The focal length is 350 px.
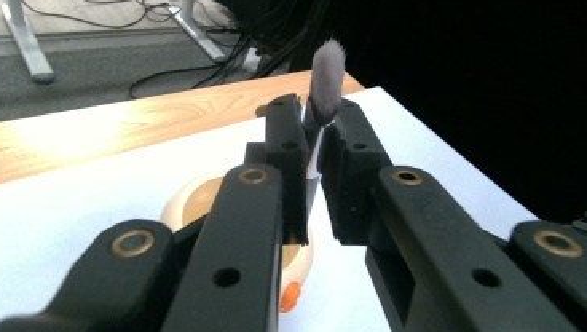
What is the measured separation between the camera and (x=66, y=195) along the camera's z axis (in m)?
0.296

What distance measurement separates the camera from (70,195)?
0.976ft

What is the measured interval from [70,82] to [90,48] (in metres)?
0.262

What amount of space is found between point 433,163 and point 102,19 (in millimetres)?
1727

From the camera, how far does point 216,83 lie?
63.97 inches

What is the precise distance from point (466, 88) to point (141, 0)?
173.9 centimetres

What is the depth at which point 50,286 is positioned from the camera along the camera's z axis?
24.5cm

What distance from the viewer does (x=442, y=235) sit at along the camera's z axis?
6.1cm

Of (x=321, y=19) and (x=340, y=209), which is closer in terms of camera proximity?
(x=340, y=209)

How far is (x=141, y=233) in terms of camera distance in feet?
0.206

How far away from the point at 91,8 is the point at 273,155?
2.021m

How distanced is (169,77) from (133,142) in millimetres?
1247

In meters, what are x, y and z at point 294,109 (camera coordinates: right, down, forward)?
(0.000, -0.017, 0.105)

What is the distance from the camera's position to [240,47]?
1.931 metres

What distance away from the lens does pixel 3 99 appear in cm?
111.0

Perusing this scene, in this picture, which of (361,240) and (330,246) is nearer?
(361,240)

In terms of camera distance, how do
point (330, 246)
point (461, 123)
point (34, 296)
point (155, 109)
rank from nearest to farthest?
point (34, 296), point (330, 246), point (155, 109), point (461, 123)

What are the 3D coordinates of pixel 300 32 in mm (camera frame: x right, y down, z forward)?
(34, -620, 1597)

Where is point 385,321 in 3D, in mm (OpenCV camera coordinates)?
(84, 143, 320)

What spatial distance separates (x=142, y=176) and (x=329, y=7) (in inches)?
53.33

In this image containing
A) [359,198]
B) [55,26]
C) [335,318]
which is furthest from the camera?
[55,26]

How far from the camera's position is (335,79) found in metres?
0.089

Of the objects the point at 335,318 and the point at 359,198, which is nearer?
the point at 359,198
